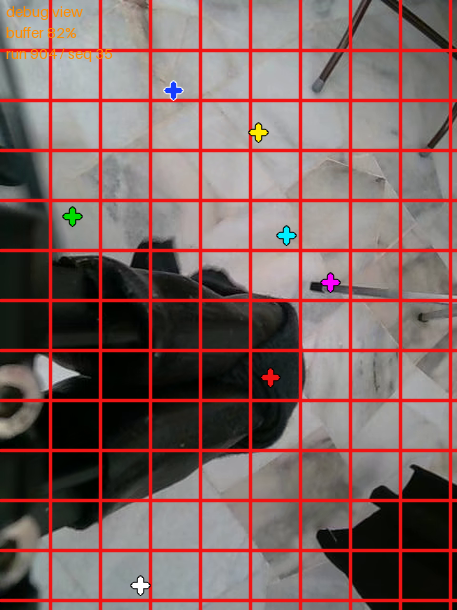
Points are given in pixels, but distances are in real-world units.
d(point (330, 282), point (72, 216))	0.645 m
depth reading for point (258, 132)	0.955 m
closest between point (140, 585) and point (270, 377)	point (270, 377)
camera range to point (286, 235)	0.977 m
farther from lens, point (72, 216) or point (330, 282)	point (330, 282)
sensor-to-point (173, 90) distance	0.882 m
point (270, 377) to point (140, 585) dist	0.987 m
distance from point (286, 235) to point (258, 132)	0.263 m
